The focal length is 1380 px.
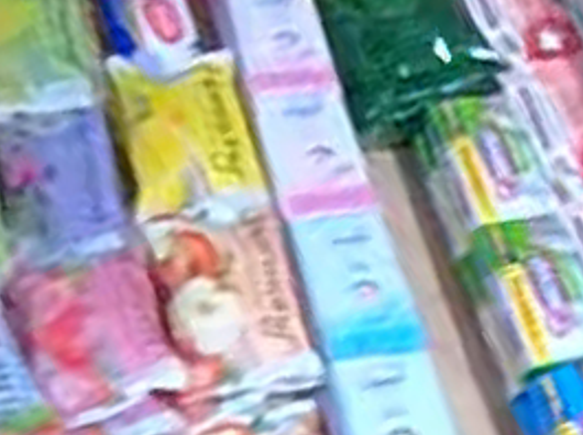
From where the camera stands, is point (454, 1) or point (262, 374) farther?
point (454, 1)

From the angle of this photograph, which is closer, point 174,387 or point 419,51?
point 174,387

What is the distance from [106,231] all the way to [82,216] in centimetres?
1.8

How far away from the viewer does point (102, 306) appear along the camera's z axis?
0.648m

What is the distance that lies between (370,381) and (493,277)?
0.280 ft

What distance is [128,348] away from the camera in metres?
0.640

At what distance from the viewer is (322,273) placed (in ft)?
2.231

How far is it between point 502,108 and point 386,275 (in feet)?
0.400

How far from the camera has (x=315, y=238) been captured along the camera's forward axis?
2.277 feet

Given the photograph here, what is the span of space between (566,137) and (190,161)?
0.210m

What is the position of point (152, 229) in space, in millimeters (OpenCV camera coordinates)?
(-69, 6, 689)

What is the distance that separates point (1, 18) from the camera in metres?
0.788

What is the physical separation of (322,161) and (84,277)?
0.466 ft

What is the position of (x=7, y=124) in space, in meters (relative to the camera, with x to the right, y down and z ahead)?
(-0.150, -0.049, 0.745)

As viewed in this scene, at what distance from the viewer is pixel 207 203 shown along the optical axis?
0.700m

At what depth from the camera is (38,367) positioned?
2.076 feet

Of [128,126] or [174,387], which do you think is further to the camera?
[128,126]

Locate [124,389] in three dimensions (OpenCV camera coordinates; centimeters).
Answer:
(-7.7, 7.9, 63.6)

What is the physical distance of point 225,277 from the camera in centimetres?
66.3

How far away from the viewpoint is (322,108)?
0.747 m
